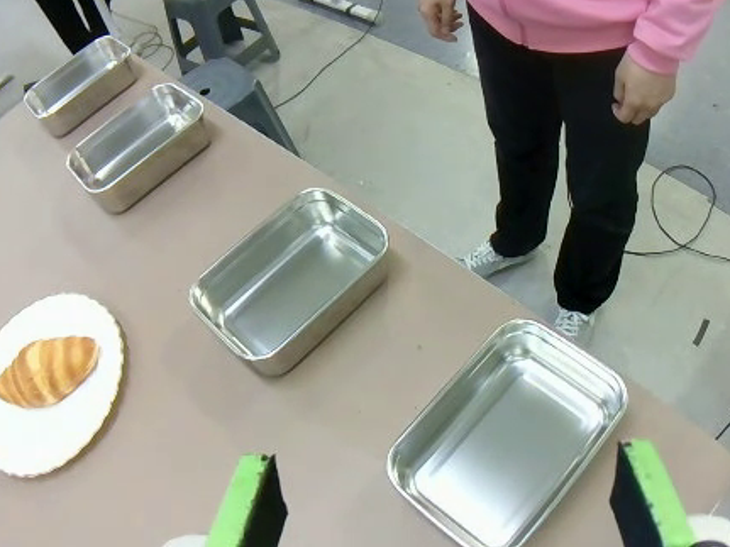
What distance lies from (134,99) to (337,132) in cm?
129.9

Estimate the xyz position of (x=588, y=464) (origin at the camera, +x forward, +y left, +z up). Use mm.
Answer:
(475, -187, -162)

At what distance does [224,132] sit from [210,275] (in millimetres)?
278

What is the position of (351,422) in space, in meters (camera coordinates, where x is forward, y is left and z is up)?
(0.540, 0.013, -0.134)

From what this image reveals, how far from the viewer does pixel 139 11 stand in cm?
298.7

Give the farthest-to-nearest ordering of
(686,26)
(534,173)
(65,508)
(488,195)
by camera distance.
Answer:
(488,195)
(534,173)
(686,26)
(65,508)

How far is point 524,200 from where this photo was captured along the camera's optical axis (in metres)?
1.430

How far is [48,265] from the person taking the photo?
28.61 inches

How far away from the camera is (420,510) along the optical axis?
0.441m

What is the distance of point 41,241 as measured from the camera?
2.472ft

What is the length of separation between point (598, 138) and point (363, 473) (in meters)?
0.742

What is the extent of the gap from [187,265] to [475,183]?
1354 millimetres

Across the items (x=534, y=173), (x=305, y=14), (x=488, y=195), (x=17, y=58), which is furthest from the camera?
(x=17, y=58)

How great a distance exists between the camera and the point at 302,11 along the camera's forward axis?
267.8cm

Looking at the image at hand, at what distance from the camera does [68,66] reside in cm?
92.7

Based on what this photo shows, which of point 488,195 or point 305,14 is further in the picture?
point 305,14

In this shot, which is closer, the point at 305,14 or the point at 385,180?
the point at 385,180

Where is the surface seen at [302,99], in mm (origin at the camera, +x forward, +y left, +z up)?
(2288, 247, 671)

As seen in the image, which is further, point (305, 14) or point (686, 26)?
point (305, 14)

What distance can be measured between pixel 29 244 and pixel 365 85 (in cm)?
171.7

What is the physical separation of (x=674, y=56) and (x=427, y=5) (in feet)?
1.485

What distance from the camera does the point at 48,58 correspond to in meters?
2.903

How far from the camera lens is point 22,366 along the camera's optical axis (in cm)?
59.1
